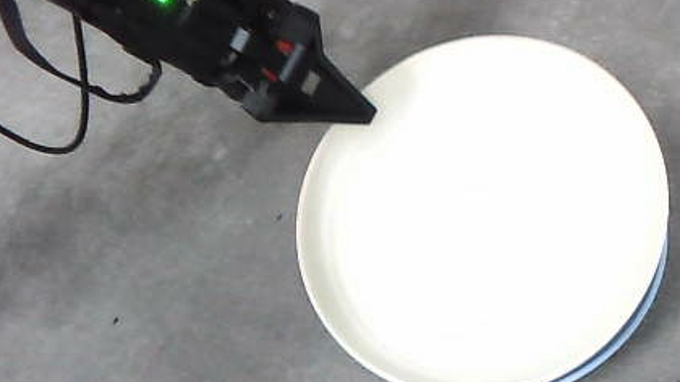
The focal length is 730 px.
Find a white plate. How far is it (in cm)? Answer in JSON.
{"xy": [481, 229], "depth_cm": 41.5}
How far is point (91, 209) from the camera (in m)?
0.52
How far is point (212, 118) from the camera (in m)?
0.54
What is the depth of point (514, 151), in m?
0.42
